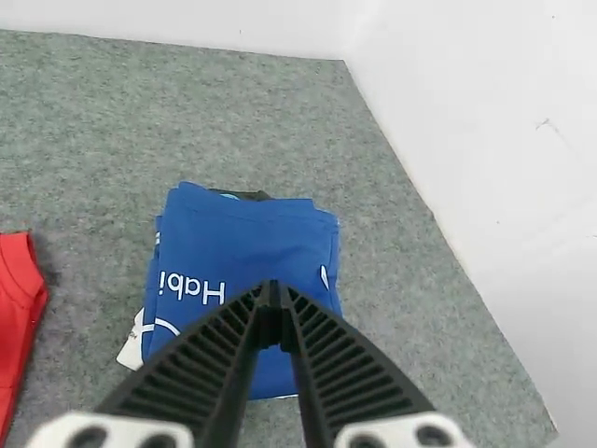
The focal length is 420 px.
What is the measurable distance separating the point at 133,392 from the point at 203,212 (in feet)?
0.93

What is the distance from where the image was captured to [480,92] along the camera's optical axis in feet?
1.65

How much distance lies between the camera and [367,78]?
0.66 metres

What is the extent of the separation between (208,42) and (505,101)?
38.4cm

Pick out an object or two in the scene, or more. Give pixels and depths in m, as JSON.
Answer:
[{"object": "folded blue shirt", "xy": [243, 243], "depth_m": 0.359}]

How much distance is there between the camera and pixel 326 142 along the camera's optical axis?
1.869 ft

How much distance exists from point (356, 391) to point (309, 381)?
0.035 feet

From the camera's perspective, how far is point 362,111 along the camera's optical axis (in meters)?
0.64

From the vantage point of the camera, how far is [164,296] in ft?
1.03

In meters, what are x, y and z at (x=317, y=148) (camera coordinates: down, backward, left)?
(-0.100, -0.556, -0.013)

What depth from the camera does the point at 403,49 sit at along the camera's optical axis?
1.936ft

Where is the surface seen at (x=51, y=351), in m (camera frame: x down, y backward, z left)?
(0.095, -0.315, 0.191)

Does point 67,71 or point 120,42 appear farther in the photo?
point 120,42

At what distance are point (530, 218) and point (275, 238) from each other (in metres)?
0.30

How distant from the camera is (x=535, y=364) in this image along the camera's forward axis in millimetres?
496

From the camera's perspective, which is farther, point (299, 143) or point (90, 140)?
point (299, 143)

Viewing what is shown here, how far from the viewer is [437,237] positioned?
1.848ft

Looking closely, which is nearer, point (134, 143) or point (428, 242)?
point (134, 143)
